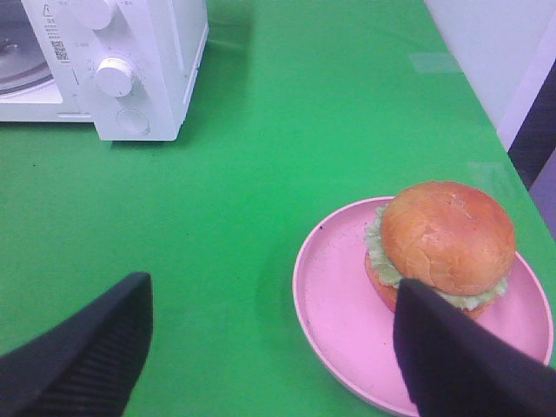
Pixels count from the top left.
[request] Is the round button at x=132, y=121 more than 8 centimetres in width? (yes/no)
[reply] no
[request] How far is the microwave at x=113, y=64 from the round button at x=132, y=121 in centimeters? Round it. Don't use digits.
[reply] eight centimetres
